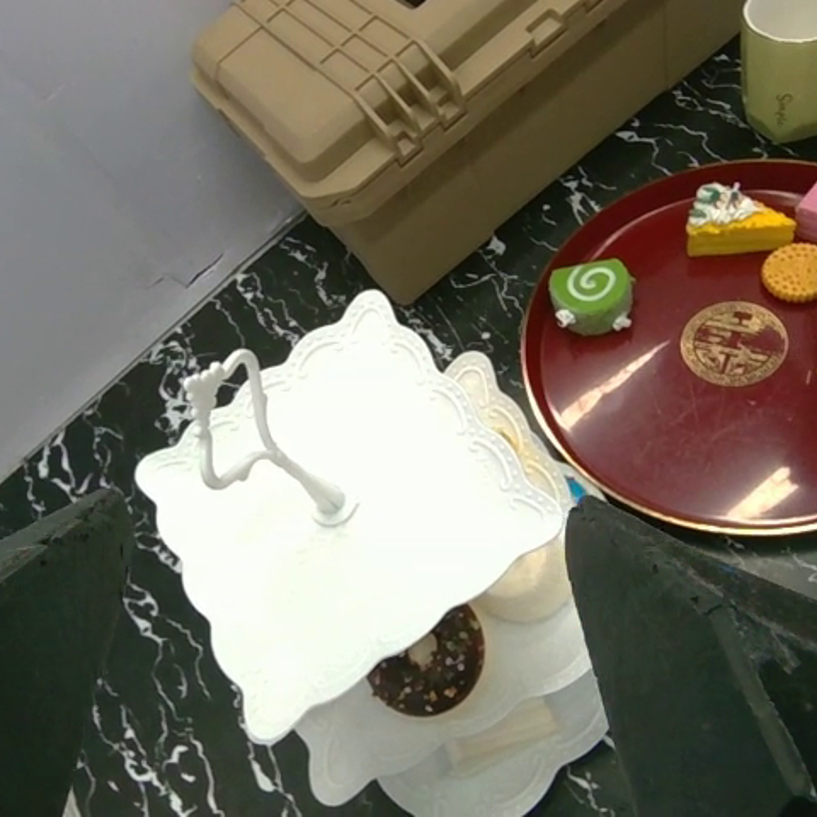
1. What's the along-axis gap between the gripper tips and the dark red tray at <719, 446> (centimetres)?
Approx. 22.8 centimetres.
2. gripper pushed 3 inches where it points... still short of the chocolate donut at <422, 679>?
No
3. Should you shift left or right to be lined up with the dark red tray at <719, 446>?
Right for the dark red tray at <719, 446>.
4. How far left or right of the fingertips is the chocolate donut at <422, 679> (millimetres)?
It's 35 millimetres right.
